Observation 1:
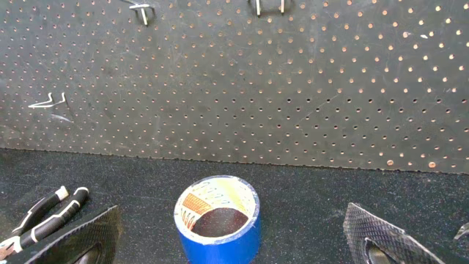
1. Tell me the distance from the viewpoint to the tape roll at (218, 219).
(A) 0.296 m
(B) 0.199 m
(A)
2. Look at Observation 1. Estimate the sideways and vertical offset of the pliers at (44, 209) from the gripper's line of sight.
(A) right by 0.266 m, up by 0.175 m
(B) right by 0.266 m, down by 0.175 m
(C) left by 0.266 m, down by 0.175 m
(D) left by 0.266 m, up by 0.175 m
(C)
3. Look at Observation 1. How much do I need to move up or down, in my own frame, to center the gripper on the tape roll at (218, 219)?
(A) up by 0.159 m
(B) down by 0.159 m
(B)
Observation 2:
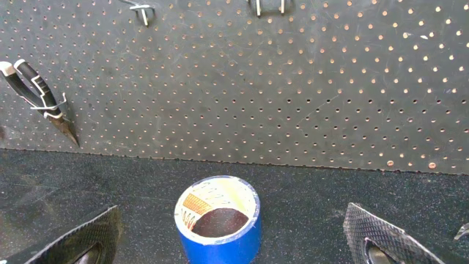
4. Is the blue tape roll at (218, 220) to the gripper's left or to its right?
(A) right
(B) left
(B)
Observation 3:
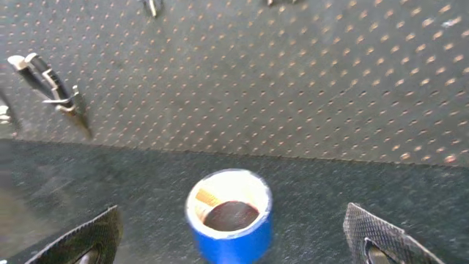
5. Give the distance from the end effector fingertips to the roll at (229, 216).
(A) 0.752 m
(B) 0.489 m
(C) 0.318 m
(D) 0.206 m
(D)
